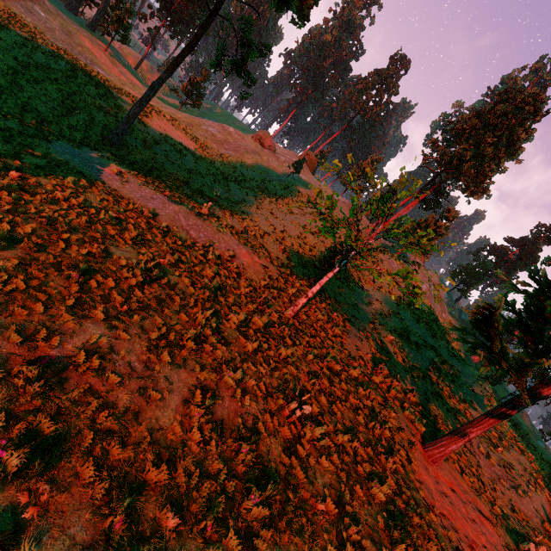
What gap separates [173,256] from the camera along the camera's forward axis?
1006 centimetres

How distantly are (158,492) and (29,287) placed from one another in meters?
4.86

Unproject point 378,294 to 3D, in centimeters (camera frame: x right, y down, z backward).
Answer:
(812, 153, -2175)

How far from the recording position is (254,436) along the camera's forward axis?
5.64 meters

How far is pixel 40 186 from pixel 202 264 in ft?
22.2

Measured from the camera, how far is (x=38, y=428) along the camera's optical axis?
4.18m

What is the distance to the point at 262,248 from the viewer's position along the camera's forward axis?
17297mm

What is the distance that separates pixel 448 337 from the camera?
2341 cm

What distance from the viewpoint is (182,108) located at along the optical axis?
2315 inches

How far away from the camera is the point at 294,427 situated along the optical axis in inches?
268

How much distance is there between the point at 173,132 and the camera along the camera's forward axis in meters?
29.7

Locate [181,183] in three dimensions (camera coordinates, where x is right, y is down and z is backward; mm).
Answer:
(-7165, -6968, -20938)

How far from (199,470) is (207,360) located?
2.29m

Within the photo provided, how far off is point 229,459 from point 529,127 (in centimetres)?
4448

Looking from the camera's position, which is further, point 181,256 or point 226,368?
point 181,256

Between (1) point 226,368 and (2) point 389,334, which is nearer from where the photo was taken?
(1) point 226,368

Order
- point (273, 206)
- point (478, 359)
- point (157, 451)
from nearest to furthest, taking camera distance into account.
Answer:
1. point (157, 451)
2. point (273, 206)
3. point (478, 359)

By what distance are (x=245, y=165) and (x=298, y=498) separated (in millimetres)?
36805

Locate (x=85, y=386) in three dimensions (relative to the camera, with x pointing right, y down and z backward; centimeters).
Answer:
(-342, 201, -496)

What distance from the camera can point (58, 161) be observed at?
1359cm

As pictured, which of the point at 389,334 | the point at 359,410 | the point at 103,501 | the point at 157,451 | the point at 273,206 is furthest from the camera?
the point at 273,206

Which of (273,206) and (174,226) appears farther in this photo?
(273,206)

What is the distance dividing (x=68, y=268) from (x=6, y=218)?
2.37 m
